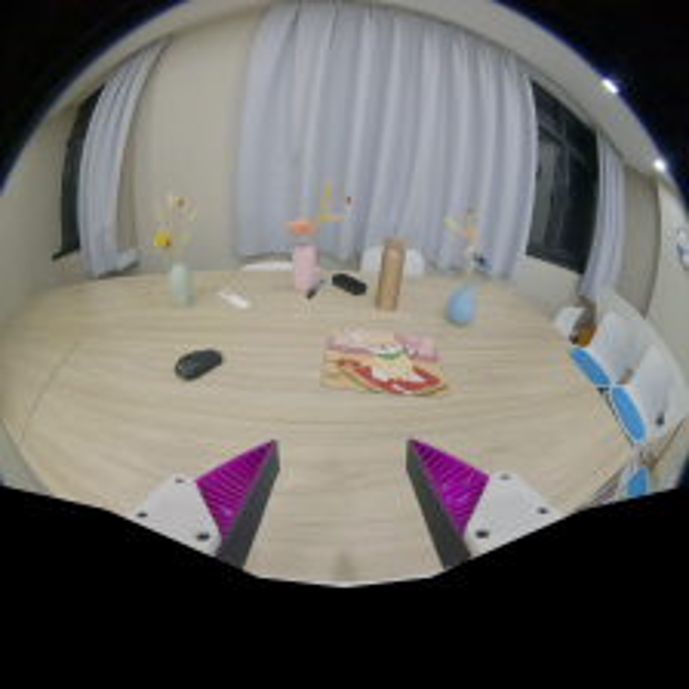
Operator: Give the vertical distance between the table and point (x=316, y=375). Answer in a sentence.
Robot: It's 0.000 m up.
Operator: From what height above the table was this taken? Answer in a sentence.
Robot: It's 0.356 m up.
